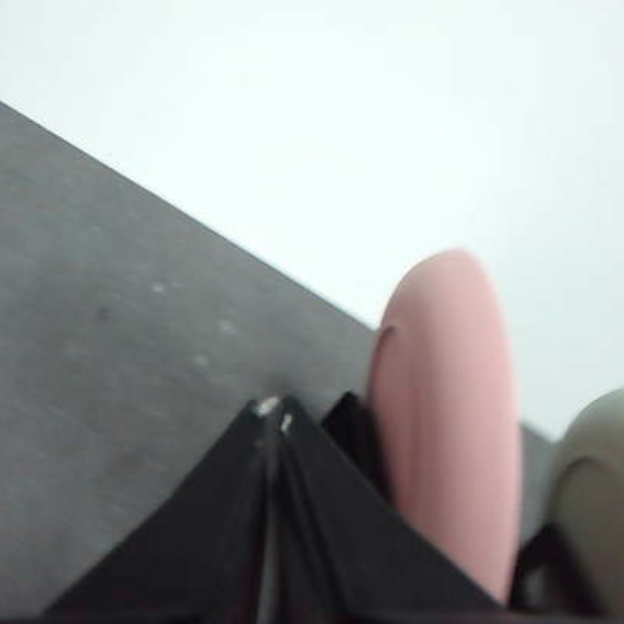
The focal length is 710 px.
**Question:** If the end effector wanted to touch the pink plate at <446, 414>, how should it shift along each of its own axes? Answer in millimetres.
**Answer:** Right: 68 mm / down: 91 mm / forward: 140 mm.

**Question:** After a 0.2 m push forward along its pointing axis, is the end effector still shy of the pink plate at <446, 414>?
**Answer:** No.

